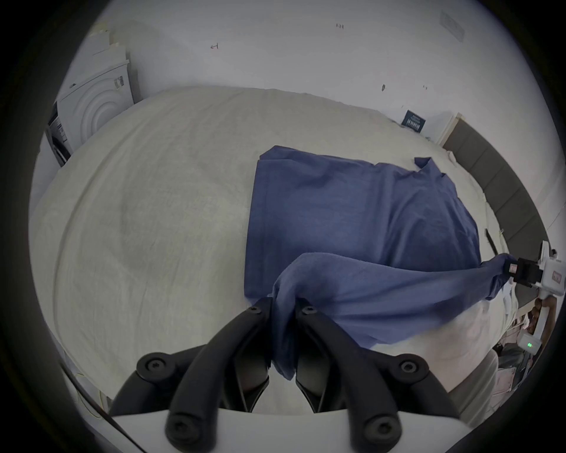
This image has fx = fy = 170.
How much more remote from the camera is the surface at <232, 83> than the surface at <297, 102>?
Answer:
~6.8 inches
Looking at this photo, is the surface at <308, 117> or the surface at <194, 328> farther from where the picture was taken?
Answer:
the surface at <308, 117>
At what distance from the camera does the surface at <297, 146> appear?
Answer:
~12.6 inches
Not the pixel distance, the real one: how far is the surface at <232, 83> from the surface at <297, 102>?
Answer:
~20.7 inches
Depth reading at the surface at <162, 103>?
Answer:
~18.4 inches
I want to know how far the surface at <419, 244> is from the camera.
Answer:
~9.0 inches
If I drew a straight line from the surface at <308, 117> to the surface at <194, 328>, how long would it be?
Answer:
~21.8 inches
